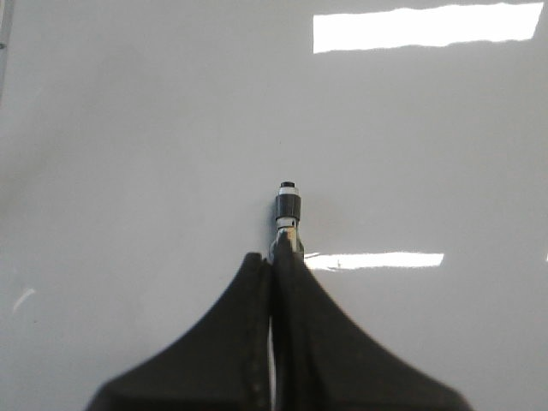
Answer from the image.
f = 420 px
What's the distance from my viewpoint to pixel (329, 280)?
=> approx. 37.3 centimetres
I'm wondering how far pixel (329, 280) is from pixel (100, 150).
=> approx. 24.7 centimetres
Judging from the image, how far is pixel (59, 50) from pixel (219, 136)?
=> approx. 19.0 centimetres
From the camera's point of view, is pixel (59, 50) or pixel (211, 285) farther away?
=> pixel (59, 50)
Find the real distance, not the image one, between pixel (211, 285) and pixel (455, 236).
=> approx. 22.3 centimetres
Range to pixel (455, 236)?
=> approx. 38.3 centimetres
